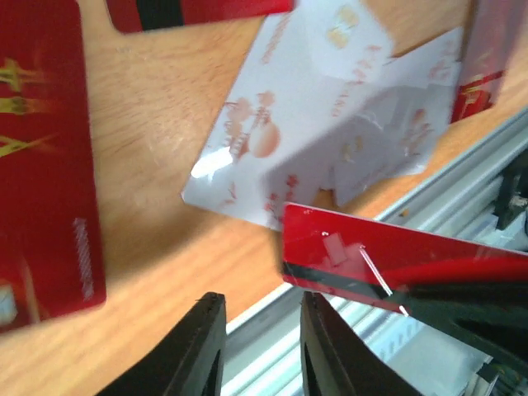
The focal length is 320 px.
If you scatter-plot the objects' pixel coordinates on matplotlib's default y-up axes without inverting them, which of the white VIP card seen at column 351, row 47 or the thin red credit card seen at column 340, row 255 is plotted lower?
the white VIP card
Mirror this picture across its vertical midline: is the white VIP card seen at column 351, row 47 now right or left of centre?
left
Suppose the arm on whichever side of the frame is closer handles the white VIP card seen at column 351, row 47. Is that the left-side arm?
no
